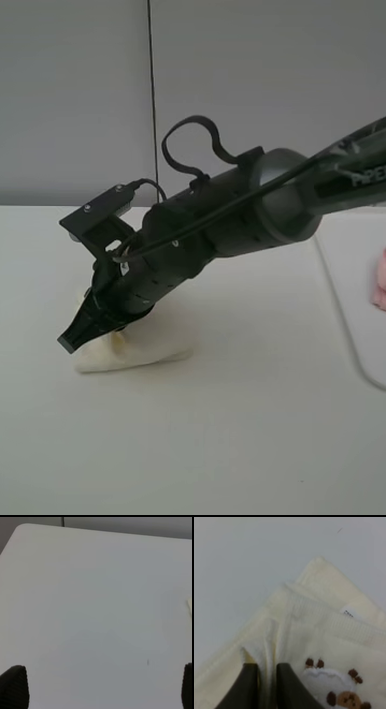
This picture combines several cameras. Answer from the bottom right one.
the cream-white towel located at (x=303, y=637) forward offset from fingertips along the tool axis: 4.7 centimeters
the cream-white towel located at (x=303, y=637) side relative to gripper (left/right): Right
